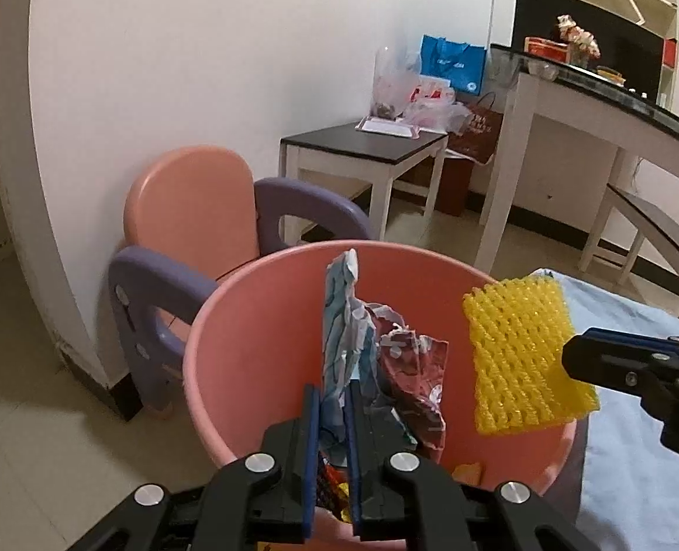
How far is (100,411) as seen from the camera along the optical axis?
647mm

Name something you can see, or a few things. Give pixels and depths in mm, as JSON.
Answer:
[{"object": "pink bucket", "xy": [235, 359], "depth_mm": 220}, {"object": "crumpled wrapper", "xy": [364, 347], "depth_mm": 126}]

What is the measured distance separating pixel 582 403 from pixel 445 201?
5.651 feet

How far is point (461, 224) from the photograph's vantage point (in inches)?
65.77

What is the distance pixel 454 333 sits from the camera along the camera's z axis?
269 millimetres

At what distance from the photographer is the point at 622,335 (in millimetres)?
115

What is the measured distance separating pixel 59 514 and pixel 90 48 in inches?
32.36

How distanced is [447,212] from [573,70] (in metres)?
1.36

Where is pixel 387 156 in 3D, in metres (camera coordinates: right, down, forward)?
(0.116, -0.290, 0.837)

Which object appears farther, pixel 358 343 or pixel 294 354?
pixel 294 354

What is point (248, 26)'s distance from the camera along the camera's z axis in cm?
61.8

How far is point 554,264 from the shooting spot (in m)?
1.45

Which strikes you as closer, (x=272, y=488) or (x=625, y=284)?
(x=272, y=488)

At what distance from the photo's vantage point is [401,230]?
1.54m

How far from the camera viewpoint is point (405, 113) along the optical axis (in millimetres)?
1401

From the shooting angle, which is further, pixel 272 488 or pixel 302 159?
pixel 302 159

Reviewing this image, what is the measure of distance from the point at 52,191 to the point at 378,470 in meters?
0.54

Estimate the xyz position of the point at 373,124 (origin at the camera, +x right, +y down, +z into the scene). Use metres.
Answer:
(0.127, -0.563, 1.258)
